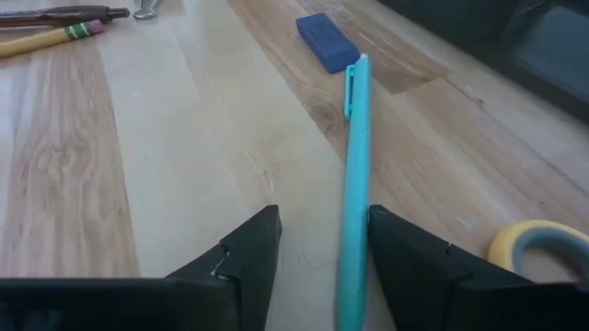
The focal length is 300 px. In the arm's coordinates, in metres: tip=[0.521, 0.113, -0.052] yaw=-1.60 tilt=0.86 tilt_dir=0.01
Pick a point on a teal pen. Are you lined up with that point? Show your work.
Teal pen: pixel (354, 175)
Going straight down, the gripper lands at: (323, 217)
Error right in the picture ≈ 0.006 m
Error up in the picture ≈ -0.004 m
Picture right, in the arm's axes = (cos(yaw), sin(yaw)) = (cos(-1.60), sin(-1.60)) = (-0.029, -1.000)
Picture up, in the arm's axes = (-sin(yaw), cos(yaw)) = (1.000, -0.029)
Move = error right · picture right + error up · picture up = 0.006 · (-0.029, -1.000) + (-0.004) · (1.000, -0.029) = (-0.004, -0.006) m
Target = tip + move = (0.521, 0.113) + (-0.004, -0.006) = (0.517, 0.107) m
Distance to move = √((-0.004)² + (-0.006)²) = 0.007 m
Lined up (within 0.02 m)? 0.007 < 0.02, so yes
